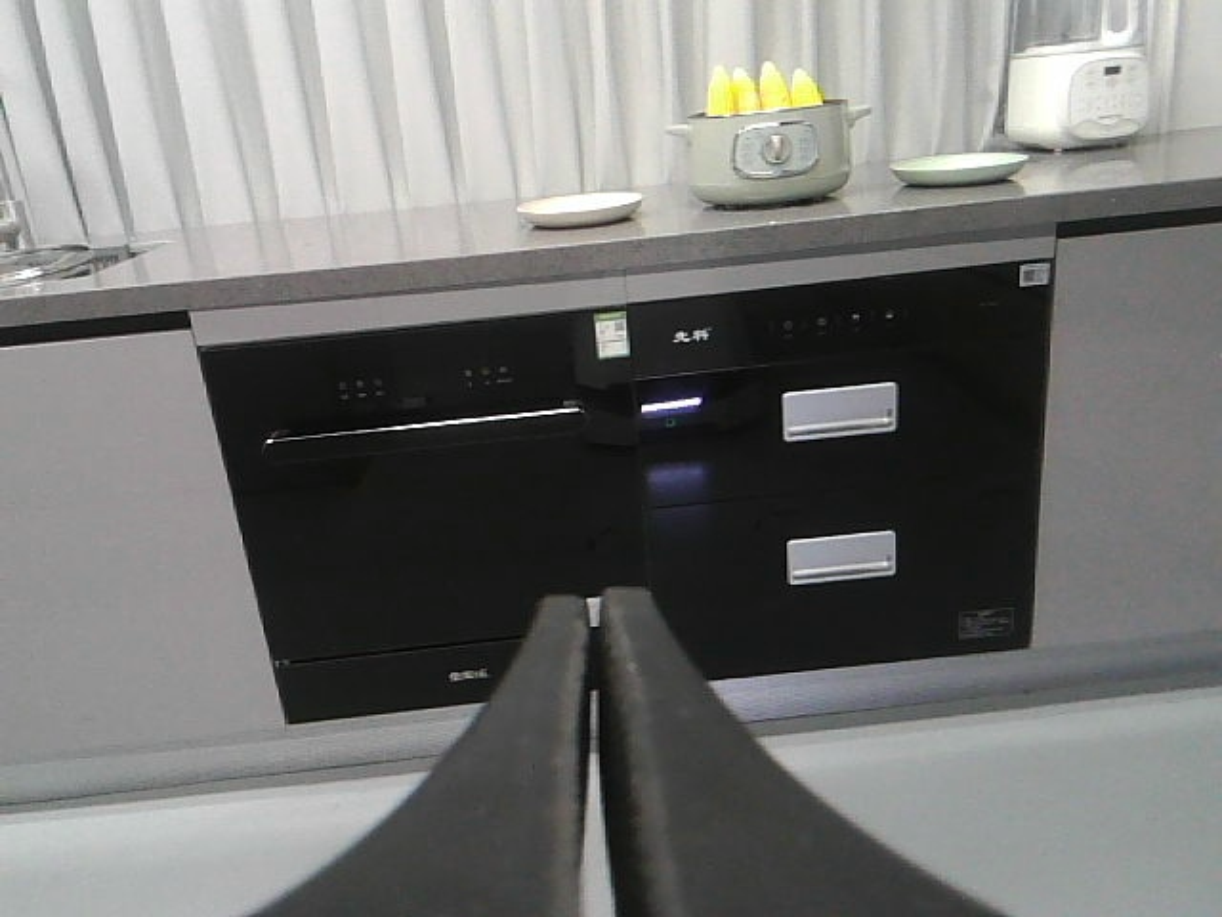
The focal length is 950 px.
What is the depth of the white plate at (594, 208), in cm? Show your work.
Physical size ≈ 16.8 cm
Opposite edges: (524, 216), (638, 204)
Apparent size = √((638 − 524)² + (216 − 204)²) = 115 px
Depth = focal length × physical size ÷ apparent size = 950 × 16.8 ÷ 115 = 138.8 cm
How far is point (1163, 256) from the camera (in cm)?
130.2
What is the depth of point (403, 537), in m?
1.389
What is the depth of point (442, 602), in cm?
143.3
